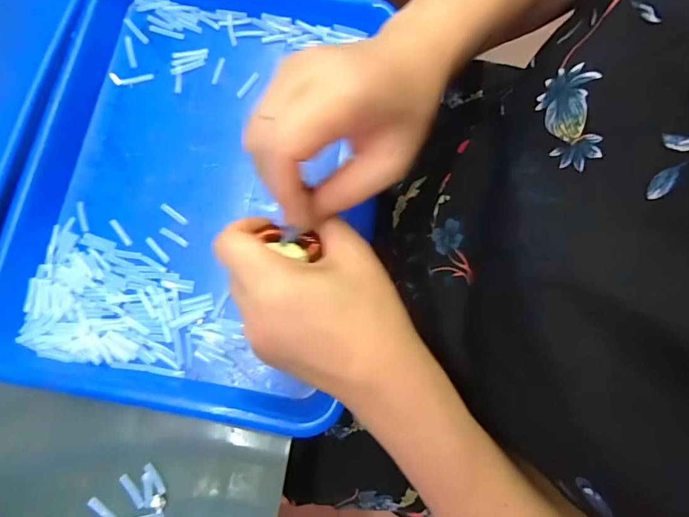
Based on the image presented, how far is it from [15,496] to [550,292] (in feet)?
1.147

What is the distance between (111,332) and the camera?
293 millimetres

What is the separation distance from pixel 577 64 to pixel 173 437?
0.323 meters

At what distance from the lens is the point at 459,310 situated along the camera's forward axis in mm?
284

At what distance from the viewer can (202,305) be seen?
305mm

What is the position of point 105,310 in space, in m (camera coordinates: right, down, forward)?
(-0.169, 0.037, 0.297)

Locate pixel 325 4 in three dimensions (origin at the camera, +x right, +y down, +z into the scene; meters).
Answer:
(-0.017, -0.207, 0.348)

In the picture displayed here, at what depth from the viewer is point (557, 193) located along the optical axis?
0.698 ft

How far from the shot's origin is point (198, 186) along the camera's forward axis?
328 millimetres

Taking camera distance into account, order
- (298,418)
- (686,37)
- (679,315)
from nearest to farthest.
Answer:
1. (679,315)
2. (686,37)
3. (298,418)

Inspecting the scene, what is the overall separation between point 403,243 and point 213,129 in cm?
18.6

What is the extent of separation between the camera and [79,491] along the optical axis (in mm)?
282

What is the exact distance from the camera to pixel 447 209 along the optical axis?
0.992 feet

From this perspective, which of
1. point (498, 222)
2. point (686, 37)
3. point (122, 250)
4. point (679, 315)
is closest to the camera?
point (679, 315)

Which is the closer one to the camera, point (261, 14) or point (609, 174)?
point (609, 174)

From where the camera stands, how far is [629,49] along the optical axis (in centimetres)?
19.3

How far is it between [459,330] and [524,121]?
0.129 meters

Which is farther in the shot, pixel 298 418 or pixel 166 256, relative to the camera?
pixel 166 256

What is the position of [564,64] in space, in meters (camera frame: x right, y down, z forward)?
(0.108, -0.096, 0.217)

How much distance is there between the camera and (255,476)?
290mm

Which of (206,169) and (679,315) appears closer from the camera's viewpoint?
(679,315)

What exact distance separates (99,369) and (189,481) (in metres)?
0.096

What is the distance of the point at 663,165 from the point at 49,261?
365 millimetres
